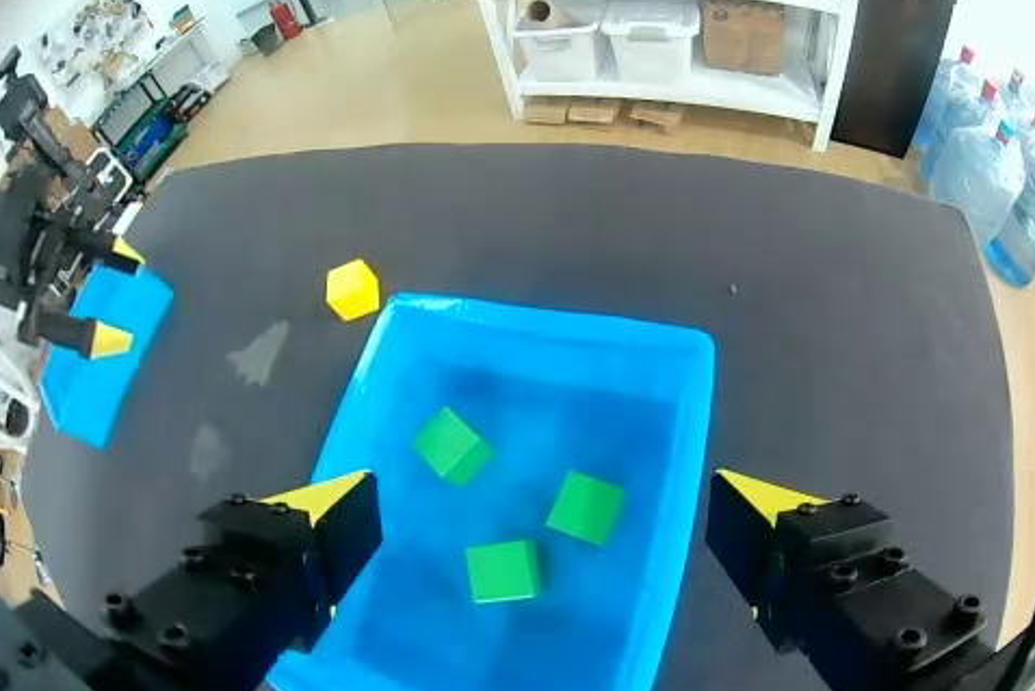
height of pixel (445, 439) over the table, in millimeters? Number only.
35

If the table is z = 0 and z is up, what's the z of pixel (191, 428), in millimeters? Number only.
0

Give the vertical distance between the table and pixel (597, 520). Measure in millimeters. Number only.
29

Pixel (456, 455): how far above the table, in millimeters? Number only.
35

